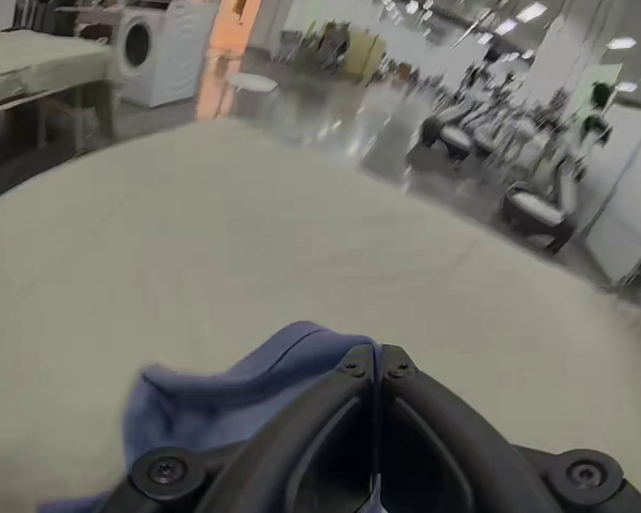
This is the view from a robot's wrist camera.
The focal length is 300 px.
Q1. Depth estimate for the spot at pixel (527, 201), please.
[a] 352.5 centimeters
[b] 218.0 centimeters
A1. [b]

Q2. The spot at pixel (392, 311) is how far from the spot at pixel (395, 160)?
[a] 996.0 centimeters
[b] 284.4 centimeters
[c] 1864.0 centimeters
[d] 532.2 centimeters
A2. [b]

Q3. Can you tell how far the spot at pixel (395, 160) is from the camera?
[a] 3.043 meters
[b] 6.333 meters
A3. [a]

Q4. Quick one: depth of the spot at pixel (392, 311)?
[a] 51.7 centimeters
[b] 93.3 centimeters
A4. [a]

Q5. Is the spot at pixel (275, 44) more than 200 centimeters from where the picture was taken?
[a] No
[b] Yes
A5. [b]

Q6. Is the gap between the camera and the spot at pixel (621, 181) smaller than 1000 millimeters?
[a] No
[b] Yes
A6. [a]

